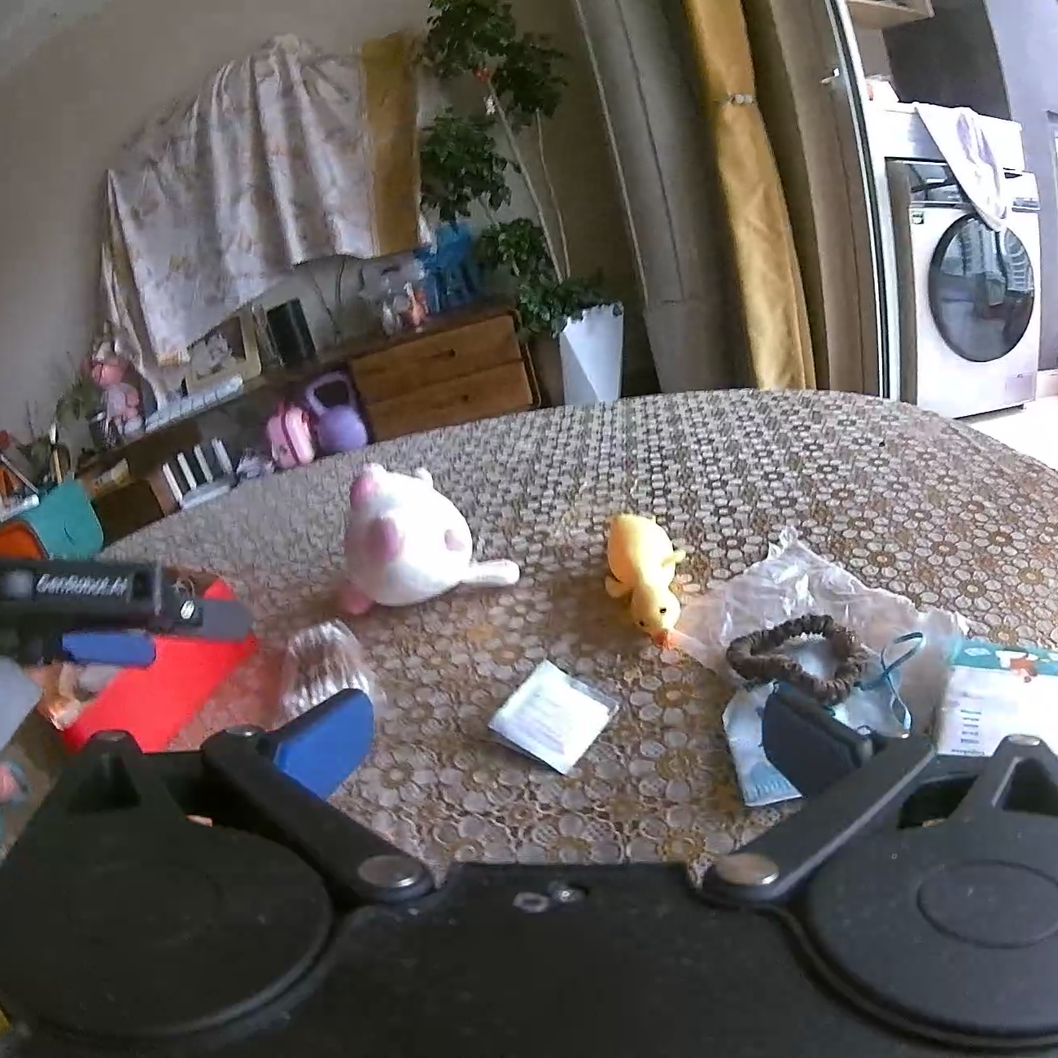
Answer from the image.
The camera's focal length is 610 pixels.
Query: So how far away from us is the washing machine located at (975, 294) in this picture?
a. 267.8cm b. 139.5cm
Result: b
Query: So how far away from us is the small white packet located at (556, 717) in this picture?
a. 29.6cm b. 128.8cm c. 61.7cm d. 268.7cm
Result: a
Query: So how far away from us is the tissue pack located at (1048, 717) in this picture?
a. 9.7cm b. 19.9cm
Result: b
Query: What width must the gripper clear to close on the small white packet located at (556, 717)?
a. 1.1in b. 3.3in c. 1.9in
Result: c
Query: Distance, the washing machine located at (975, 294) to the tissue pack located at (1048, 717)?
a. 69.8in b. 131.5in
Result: a
